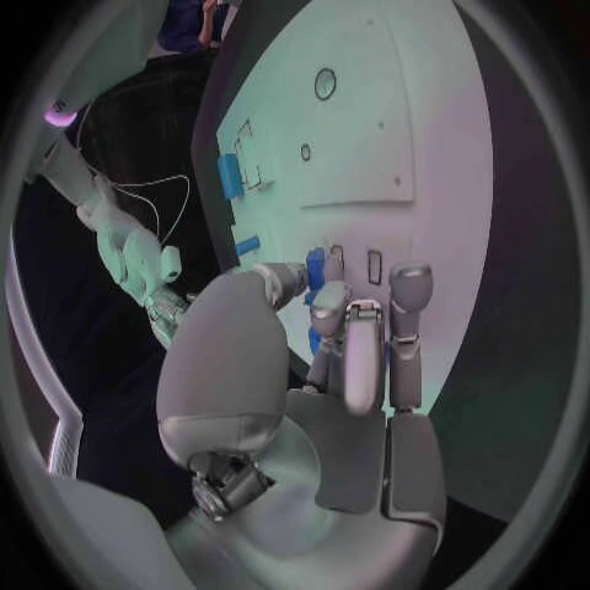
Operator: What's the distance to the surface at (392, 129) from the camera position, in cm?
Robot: Estimated at 7.4 centimetres.
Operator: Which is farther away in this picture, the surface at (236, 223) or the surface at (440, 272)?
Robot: That would be the surface at (236, 223).
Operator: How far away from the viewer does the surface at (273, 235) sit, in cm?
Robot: The surface at (273, 235) sits about 22.6 centimetres away.
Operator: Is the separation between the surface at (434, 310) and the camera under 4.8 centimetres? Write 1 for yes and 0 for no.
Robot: 0
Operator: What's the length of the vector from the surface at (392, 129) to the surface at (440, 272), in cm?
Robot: Approximately 8.1 centimetres.
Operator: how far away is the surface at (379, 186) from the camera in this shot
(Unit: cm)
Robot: Maybe 9.6 centimetres.
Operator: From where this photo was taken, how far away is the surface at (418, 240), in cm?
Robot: I'd say 9.4 centimetres.
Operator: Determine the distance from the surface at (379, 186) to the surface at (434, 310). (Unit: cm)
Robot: About 8.4 centimetres.
